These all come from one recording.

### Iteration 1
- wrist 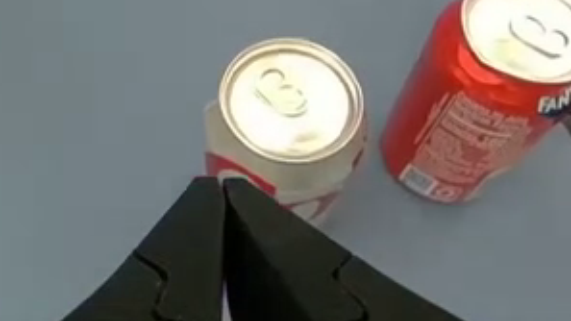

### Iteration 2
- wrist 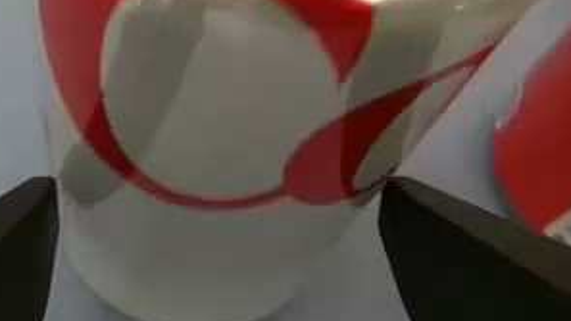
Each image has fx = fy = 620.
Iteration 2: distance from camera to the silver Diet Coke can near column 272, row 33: 6.6 cm
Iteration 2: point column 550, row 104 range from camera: 16.6 cm
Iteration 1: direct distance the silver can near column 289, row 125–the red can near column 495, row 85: 8.9 cm
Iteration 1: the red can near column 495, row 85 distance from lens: 26.9 cm
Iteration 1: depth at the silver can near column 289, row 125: 23.8 cm
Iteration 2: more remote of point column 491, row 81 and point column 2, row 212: point column 491, row 81
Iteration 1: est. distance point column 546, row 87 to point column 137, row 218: 20.3 cm
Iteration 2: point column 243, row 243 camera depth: 10.5 cm
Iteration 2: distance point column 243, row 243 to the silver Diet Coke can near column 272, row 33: 4.8 cm
